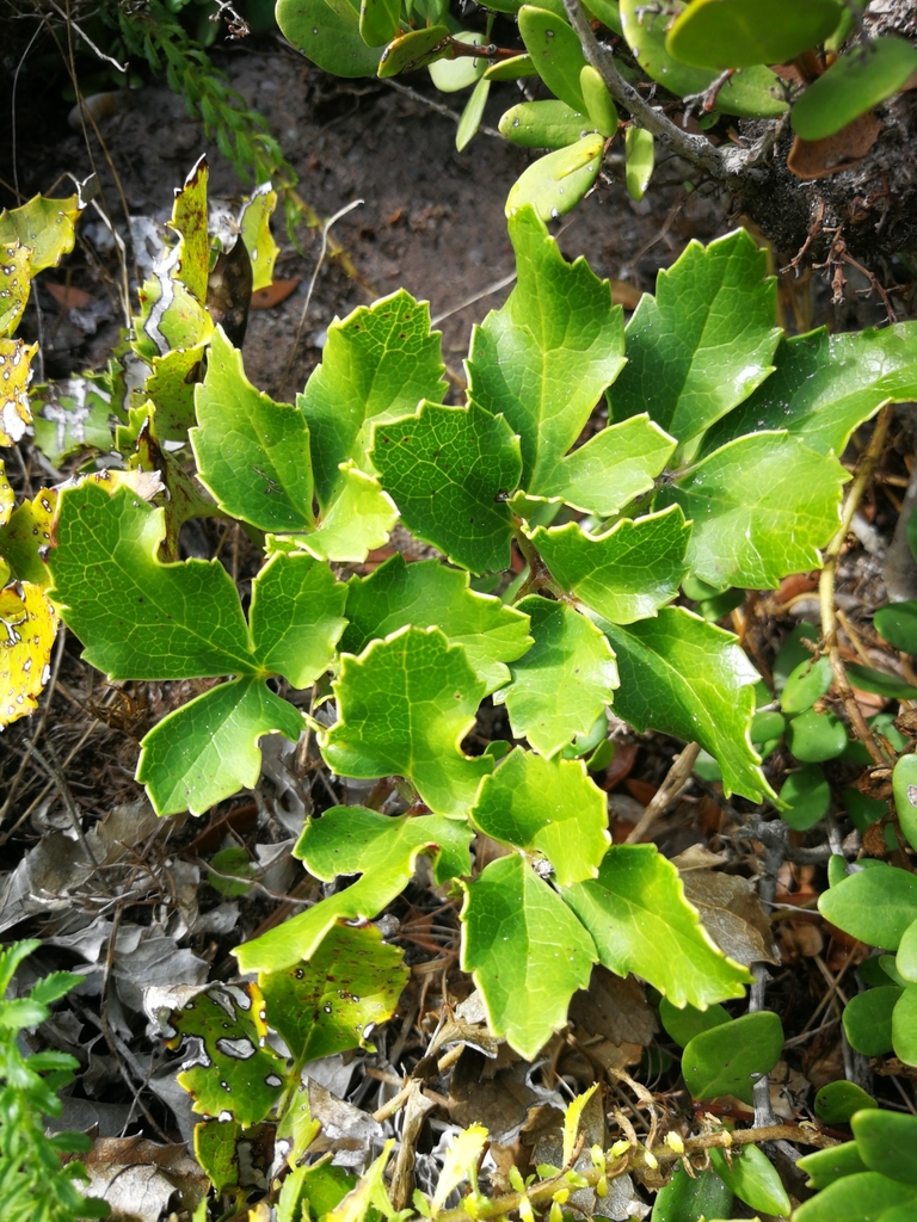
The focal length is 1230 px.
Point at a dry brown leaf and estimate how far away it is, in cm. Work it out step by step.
Position in the image: (834, 149)
Opposite edges: (788, 170), (880, 128)
Apparent size = √((880 - 788)² + (170 - 128)²) = 101 px
True size ≈ 2.5 cm
Distance = focal length · true size / apparent size = 1230 · 2.5 / 101 = 30.4 cm
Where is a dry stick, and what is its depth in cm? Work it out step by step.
Position in the image: (830, 579)
Opposite edges: (872, 760), (886, 403)
Apparent size = √((886 - 872)² + (760 - 403)²) = 357 px
True size ≈ 10.8 cm
Distance = focal length · true size / apparent size = 1230 · 10.8 / 357 = 37.2 cm
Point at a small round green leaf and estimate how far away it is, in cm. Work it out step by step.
Position in the image: (558, 180)
Opposite edges: (508, 215), (604, 142)
Apparent size = √((604 - 508)² + (215 - 142)²) = 121 px
True size ≈ 3.3 cm
Distance = focal length · true size / apparent size = 1230 · 3.3 / 121 = 33.5 cm
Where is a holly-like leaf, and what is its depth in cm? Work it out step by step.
Position in the image: (547, 350)
Opposite edges: (531, 210), (537, 494)
Apparent size = √((537 - 531)² + (494 - 210)²) = 284 px
True size ≈ 7.4 cm
Distance = focal length · true size / apparent size = 1230 · 7.4 / 284 = 32.0 cm
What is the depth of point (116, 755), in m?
0.397
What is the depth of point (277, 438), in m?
0.322
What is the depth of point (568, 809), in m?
0.291
